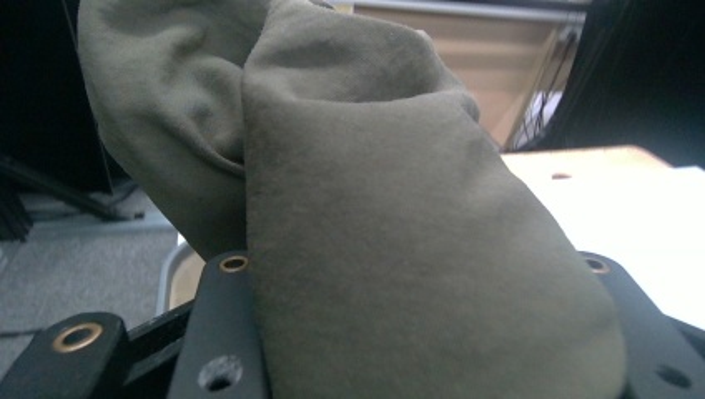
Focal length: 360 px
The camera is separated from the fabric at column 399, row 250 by 0.062 m.
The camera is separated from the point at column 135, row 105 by 0.107 m.
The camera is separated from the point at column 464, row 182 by 0.070 m.
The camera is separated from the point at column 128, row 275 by 1.121 m.
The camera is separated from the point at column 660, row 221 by 0.477 m.
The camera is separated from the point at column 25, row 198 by 1.273 m.
